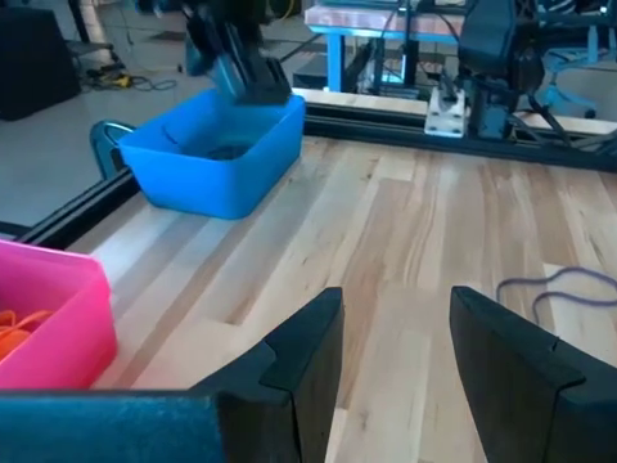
Query: From the camera's view, to reach the blue basket @ (199,178), which way must the pink basket @ (14,277) travel horizontally?
Result: right
Query: Will the fingertips stop short of the pink basket @ (14,277) if the gripper is pushed forward 3 inches? (Y/N)
Result: Y
Query: Will moving the gripper forward by 23 inches undershoot the blue basket @ (199,178) at the fingertips? (Y/N)
Result: N
